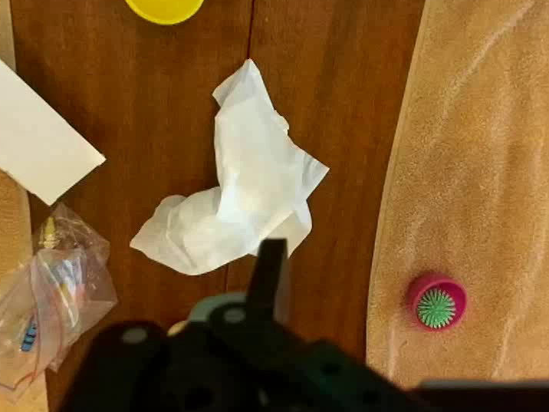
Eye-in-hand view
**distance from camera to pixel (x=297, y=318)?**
57.0cm

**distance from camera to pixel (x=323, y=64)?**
48.0cm

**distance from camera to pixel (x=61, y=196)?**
48.9cm

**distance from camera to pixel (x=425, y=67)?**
48.8cm

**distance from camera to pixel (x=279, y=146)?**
45.5cm

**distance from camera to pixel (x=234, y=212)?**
45.7cm

